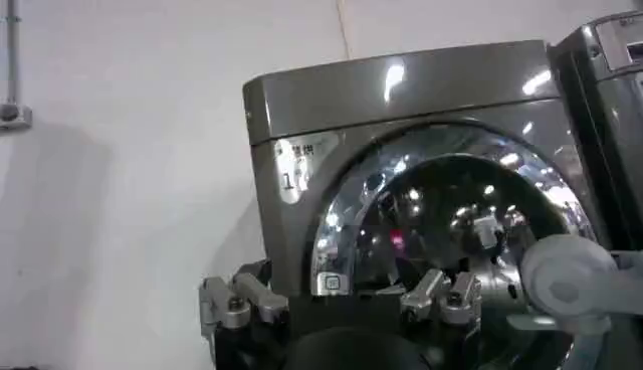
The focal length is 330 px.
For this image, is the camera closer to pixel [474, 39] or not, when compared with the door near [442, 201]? no
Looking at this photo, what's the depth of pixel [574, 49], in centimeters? I'd say 76.6 cm.
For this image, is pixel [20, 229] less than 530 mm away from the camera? no
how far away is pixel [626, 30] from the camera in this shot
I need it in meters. About 0.737 m.
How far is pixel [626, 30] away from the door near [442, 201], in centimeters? ~57.6 cm
